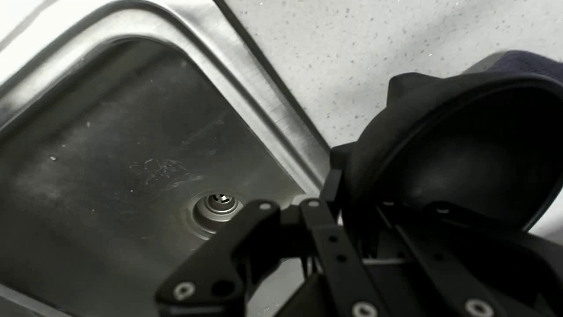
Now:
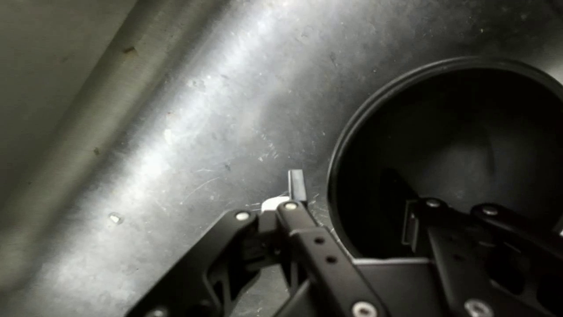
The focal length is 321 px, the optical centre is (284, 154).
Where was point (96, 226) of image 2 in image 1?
[42, 160]
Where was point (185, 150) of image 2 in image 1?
[97, 132]
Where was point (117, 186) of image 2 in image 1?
[56, 143]
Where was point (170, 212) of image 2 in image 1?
[86, 159]
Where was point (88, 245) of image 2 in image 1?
[35, 168]
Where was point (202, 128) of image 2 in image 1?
[108, 124]
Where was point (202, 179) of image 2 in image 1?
[105, 147]
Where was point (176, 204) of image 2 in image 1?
[90, 156]
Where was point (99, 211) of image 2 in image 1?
[44, 153]
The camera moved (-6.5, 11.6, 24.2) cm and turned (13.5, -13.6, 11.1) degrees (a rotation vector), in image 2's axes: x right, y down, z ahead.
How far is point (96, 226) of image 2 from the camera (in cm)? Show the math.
Match in image 1: (42, 160)
Lens distortion: small
Corrected for the turn = (42, 160) rotated by (-13.5, 13.6, -11.1) degrees = (149, 268)
Shift in x = 149 - 96 = 53 px
Pixels from centre = 149 - 284 = -135 px
Depth = (focal length * move right - pixels from centre * move ahead) / shift = (321 * (-6.5) - (-135) * 24.2) / 53 = (-2086.5 - (-3267)) / 53 = 1180.5 / 53 = 22.3 cm
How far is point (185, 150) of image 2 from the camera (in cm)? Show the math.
Match in image 1: (97, 132)
Lens distortion: small
Corrected for the turn = (97, 132) rotated by (-13.5, 13.6, -11.1) degrees = (191, 233)
Shift in y = 233 - 150 = 83 px
Pixels from centre = 233 - 154 = 79 px
Depth = (focal length * move down - pixels from centre * move ahead) / shift = (321 * 11.6 - 79 * 24.2) / 83 = (3723.6 - 1911.8) / 83 = 1811.8 / 83 = 21.8 cm
